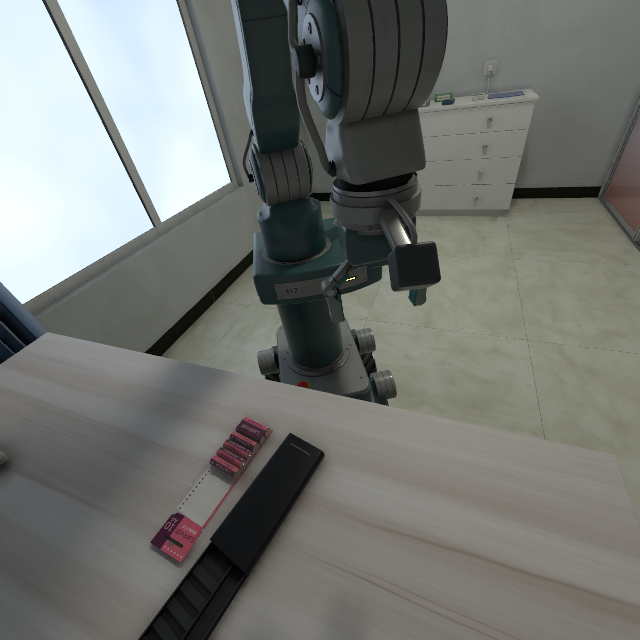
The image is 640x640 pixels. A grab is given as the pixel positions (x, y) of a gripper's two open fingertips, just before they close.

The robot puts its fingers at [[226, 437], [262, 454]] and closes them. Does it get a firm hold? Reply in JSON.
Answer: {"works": true}

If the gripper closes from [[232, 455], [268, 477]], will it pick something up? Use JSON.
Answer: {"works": false, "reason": "finger_hits_object"}

